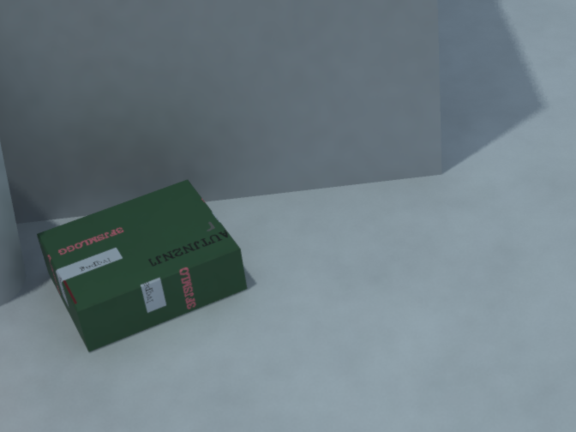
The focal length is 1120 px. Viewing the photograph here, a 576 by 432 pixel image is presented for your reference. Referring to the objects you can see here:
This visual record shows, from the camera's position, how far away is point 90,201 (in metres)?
0.613

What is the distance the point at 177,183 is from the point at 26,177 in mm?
81

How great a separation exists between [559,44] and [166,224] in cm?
30.1

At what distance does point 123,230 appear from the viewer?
0.559 metres

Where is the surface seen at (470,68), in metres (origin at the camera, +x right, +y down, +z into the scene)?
(0.114, -0.092, 0.700)

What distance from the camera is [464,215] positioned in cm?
58.4

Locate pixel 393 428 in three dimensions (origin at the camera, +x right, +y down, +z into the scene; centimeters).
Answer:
(4.5, 9.0, 47.5)

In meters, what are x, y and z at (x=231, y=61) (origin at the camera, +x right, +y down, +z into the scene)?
(-0.029, -0.078, 0.565)

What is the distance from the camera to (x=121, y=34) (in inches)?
21.75

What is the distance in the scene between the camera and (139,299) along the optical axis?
527 millimetres

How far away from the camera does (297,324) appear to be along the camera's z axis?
1.744ft

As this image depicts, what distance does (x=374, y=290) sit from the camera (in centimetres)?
54.5

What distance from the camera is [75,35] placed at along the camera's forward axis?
552mm

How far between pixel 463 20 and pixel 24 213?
0.322 m

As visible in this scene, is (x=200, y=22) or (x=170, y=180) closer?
(x=200, y=22)

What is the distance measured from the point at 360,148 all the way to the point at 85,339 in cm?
18.1

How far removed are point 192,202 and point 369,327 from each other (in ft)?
0.376

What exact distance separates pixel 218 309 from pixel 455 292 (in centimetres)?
11.5

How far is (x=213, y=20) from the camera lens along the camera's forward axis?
0.550m
